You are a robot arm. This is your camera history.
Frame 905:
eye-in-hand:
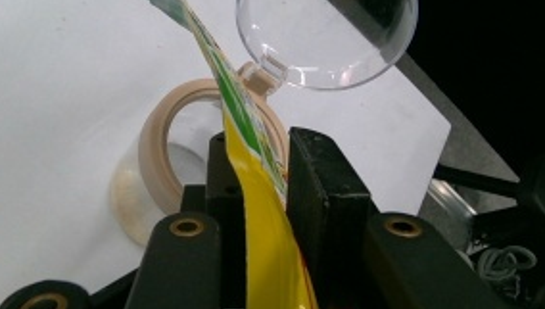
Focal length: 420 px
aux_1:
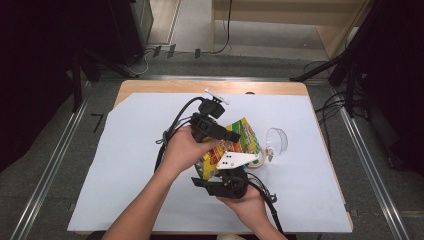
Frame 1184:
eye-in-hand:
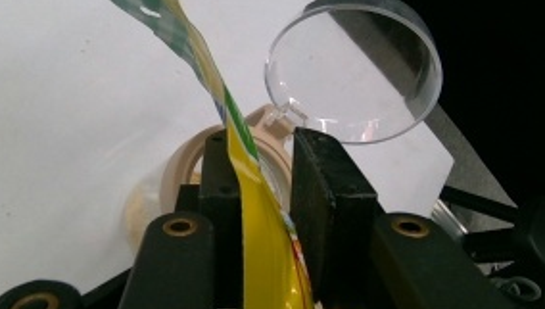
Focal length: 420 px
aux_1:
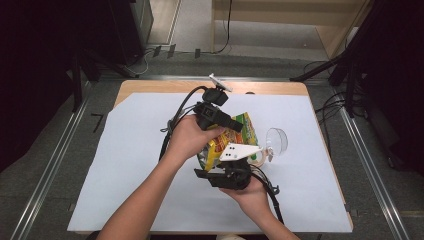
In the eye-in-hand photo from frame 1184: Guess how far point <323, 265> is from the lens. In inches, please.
About 3.2 inches
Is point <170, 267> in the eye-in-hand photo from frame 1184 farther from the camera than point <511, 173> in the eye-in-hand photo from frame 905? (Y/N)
N
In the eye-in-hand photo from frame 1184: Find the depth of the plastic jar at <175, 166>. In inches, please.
About 7.9 inches
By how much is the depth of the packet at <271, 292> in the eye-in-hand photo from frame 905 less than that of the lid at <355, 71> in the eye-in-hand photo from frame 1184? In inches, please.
5.3 inches
